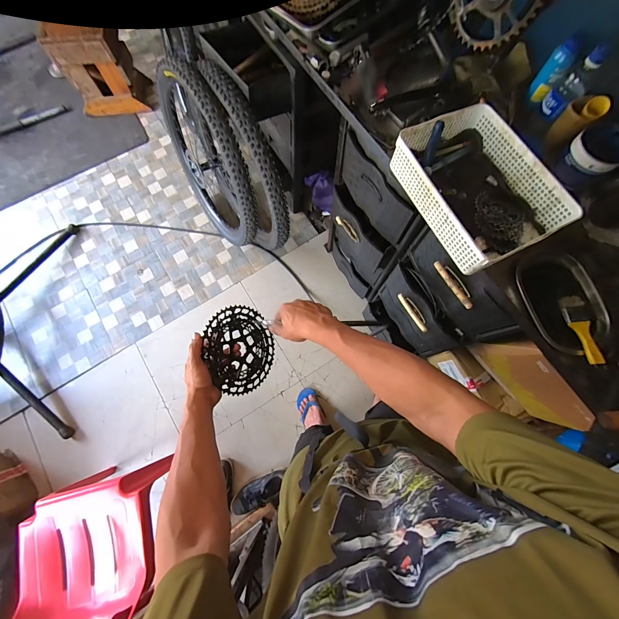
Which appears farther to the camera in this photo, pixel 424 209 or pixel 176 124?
pixel 176 124

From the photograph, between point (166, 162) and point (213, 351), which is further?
point (166, 162)

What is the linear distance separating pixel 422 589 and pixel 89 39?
2235 millimetres

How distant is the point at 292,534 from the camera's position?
30.0cm

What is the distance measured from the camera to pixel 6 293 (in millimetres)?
1450

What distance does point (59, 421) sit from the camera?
1373 mm

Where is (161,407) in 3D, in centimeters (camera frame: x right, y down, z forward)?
(-70.5, 46.6, 139.3)

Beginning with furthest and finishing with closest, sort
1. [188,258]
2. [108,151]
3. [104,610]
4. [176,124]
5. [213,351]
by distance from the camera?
[108,151] → [188,258] → [176,124] → [104,610] → [213,351]

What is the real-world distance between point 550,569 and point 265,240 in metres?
1.436

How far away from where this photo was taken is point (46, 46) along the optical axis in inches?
55.30

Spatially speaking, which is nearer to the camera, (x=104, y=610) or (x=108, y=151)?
(x=104, y=610)

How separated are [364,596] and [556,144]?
3.102 ft

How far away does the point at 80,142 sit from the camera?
68.55 inches

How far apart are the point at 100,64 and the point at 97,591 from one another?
2.254 metres

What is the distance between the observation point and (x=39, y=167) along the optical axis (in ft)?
5.586

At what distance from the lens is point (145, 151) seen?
5.643 feet

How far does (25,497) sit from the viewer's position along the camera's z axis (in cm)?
123.5

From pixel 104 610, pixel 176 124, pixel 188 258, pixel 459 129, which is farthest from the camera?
pixel 188 258

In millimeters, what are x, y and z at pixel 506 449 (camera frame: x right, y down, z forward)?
(181, 129, 268)

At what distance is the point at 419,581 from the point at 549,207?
0.720 metres

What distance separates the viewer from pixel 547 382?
0.711 m

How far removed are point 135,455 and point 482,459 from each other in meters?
1.532

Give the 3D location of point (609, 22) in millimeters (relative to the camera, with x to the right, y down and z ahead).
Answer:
(561, -537, 546)
